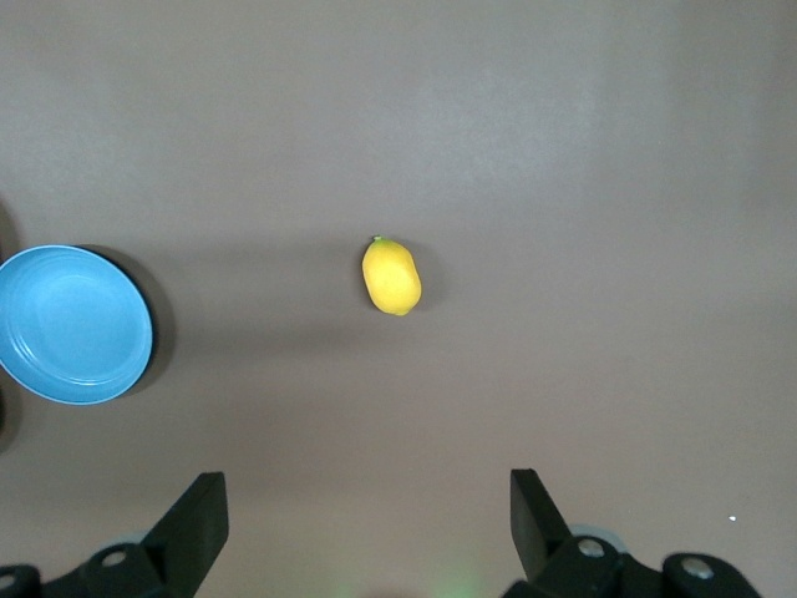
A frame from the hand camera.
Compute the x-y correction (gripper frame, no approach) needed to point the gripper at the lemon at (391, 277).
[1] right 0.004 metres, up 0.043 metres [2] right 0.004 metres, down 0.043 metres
1

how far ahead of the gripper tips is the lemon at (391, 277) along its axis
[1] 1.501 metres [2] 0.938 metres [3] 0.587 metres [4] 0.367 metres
4

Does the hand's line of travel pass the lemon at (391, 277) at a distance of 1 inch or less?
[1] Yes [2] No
2

